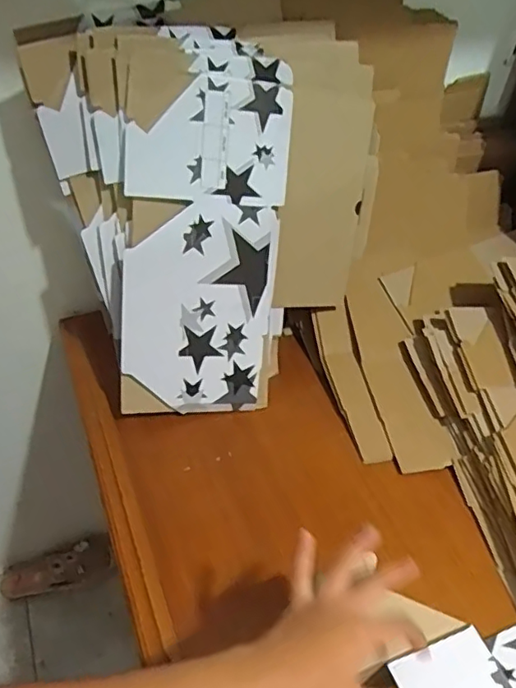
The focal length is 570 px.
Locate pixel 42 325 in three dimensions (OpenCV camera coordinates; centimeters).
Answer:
(-36.1, -3.0, 94.6)

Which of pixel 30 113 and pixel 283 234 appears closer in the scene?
pixel 30 113

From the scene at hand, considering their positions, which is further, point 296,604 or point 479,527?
point 479,527

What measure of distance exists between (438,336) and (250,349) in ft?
0.870

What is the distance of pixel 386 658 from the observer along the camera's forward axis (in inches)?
18.51

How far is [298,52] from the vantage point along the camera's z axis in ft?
2.330

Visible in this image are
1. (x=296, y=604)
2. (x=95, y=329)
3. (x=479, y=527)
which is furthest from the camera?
(x=95, y=329)

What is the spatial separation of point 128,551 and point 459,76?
84.1cm

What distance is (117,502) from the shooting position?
26.99 inches

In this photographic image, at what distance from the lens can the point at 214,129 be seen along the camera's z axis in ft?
2.246

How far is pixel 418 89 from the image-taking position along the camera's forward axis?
2.732 ft

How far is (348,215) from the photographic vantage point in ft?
2.609

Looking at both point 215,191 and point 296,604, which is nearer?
point 296,604

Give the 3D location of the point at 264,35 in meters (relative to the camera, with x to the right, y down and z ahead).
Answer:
(0.007, -0.370, 0.702)

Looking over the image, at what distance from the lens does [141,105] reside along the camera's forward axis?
2.120ft

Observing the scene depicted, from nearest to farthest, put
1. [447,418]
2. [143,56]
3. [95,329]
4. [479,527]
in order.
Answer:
[143,56], [479,527], [447,418], [95,329]

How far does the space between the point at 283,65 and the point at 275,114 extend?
60 mm

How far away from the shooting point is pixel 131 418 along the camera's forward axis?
76.0cm

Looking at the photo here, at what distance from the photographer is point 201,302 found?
2.406 feet

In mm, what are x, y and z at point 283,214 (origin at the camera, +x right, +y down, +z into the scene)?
(33, -165, 743)

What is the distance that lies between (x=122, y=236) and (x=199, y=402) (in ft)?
0.777

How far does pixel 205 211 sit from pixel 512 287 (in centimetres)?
42.1

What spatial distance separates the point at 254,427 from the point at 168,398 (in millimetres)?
125
